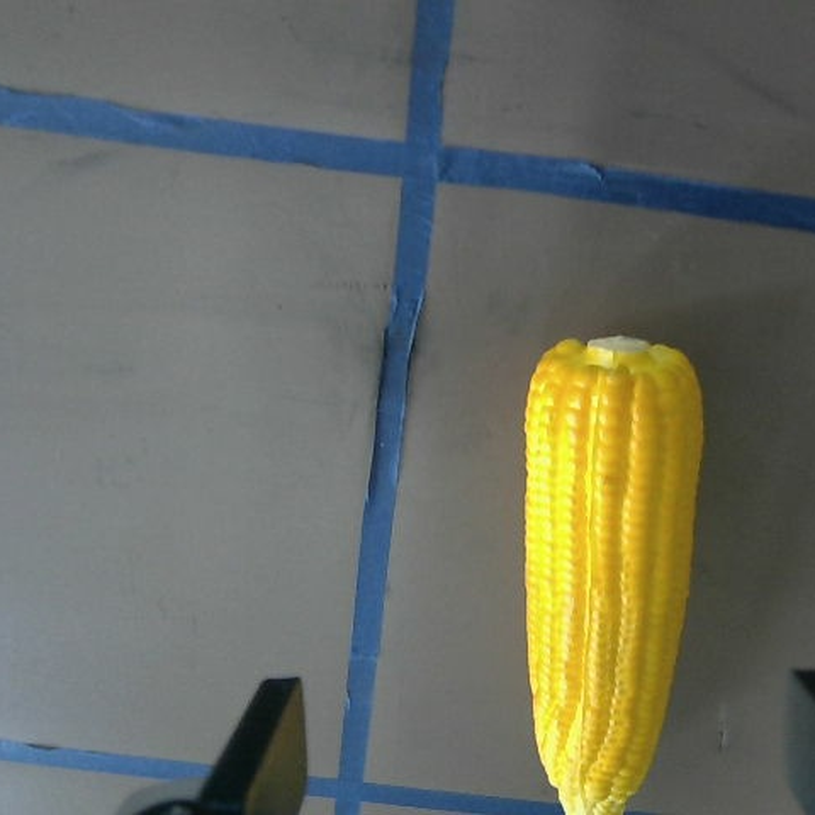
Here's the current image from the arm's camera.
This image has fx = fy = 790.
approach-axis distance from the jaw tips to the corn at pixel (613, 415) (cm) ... 5.4
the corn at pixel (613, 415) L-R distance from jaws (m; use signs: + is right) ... 0.024
